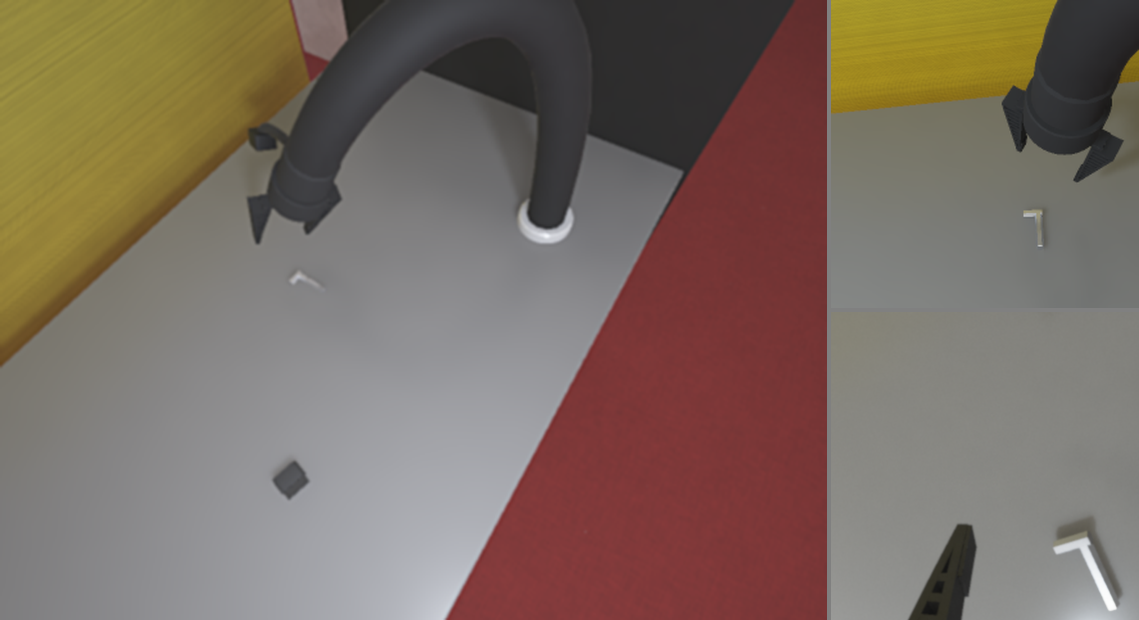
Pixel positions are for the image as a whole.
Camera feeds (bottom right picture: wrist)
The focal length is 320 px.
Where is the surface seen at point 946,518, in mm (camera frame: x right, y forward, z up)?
(-31, 246, -41)

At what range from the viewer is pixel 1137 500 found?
0.171 metres

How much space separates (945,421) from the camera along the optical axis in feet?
0.733

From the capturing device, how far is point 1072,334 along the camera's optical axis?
166 millimetres

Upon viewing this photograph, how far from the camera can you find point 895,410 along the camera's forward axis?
245 millimetres

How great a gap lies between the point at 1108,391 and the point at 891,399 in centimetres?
16.5

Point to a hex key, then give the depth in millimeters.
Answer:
[1092, 561], 186 millimeters

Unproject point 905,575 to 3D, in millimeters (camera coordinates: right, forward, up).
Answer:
(-81, 294, -106)

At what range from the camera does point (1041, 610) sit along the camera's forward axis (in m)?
0.226

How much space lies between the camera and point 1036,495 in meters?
0.203

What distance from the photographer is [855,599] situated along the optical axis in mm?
365

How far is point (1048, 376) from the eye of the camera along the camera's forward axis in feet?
0.590
